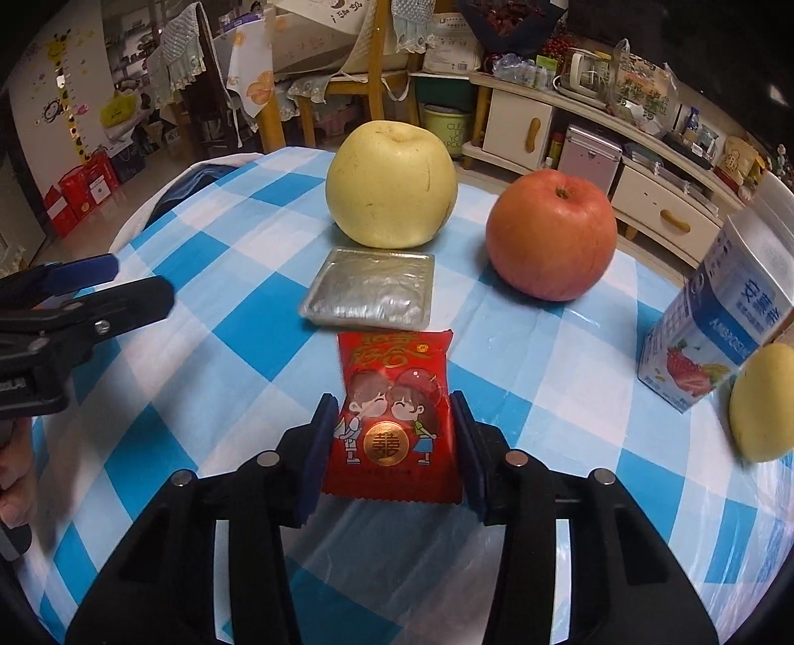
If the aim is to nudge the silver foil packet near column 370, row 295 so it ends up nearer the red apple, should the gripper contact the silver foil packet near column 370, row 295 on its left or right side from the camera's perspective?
Left
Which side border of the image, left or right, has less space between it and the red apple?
Right
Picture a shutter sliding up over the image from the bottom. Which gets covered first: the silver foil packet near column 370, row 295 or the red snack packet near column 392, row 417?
The red snack packet
